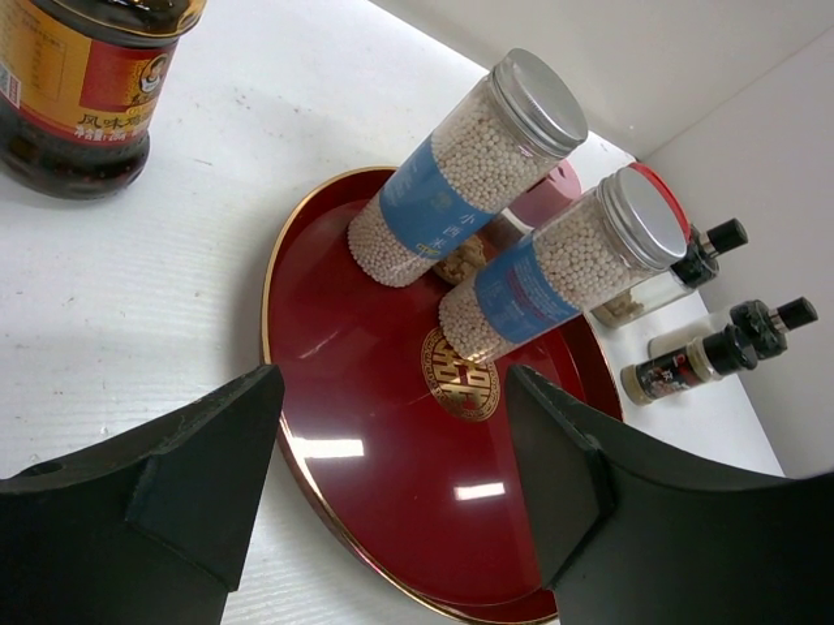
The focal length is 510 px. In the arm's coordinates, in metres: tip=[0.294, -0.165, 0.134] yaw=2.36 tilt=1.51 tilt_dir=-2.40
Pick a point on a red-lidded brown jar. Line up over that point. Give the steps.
Red-lidded brown jar: at (85, 64)
Spot straight below the gripper: (237, 479)
Error right in the picture ≈ -0.111 m
Error up in the picture ≈ 0.105 m
Picture right, in the arm's axes = (cos(yaw), sin(yaw)) = (cos(2.36), sin(2.36)) = (-0.710, 0.704)
Picture up, in the arm's axes = (-sin(yaw), cos(yaw)) = (-0.704, -0.710)
Move = error right × picture right + error up × picture up = -0.111 × (-0.710, 0.704) + 0.105 × (-0.704, -0.710) = (0.005, -0.153) m
Goal = tip + move = (0.294, -0.165) + (0.005, -0.153) = (0.299, -0.318) m
Length of the move = √(0.005² + (-0.153)²) = 0.153 m
Lined up to begin with (within 0.02 m)? 0.153 ≥ 0.02, so no
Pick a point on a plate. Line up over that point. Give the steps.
Plate: at (395, 442)
Spot straight below the gripper: (237, 479)
Error right in the picture ≈ 0.084 m
Error up in the picture ≈ 0.037 m
Picture right, in the arm's axes = (cos(yaw), sin(yaw)) = (cos(2.36), sin(2.36)) = (-0.710, 0.704)
Picture up, in the arm's axes = (-sin(yaw), cos(yaw)) = (-0.704, -0.710)
Move = error right × picture right + error up × picture up = 0.084 × (-0.710, 0.704) + 0.037 × (-0.704, -0.710) = (-0.086, 0.033) m
Goal = tip + move = (0.294, -0.165) + (-0.086, 0.033) = (0.208, -0.132) m
Length of the move = √((-0.086)² + 0.033²) = 0.092 m
Lined up to begin with (within 0.02 m)? 0.092 ≥ 0.02, so no
